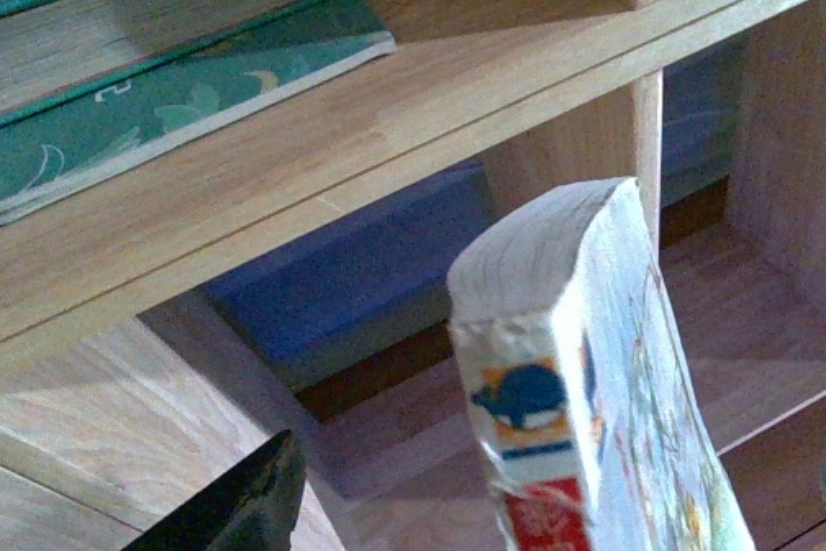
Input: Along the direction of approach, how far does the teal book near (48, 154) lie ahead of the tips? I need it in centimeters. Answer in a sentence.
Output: The axial distance from the jaws to the teal book near (48, 154) is 19.6 cm.
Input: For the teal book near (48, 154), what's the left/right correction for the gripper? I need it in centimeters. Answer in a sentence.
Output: To line the gripper up with the teal book near (48, 154), it needs to move 20.1 cm to the left.
